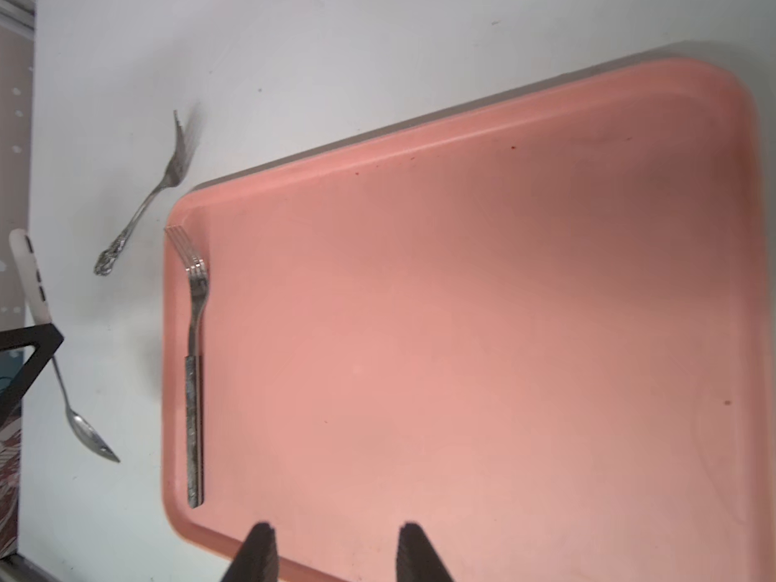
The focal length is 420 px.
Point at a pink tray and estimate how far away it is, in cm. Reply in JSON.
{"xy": [487, 324], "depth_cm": 22.8}
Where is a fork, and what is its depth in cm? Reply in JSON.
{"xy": [193, 262], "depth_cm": 35.9}
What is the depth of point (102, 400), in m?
0.442
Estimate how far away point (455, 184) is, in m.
0.241
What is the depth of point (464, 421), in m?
0.234
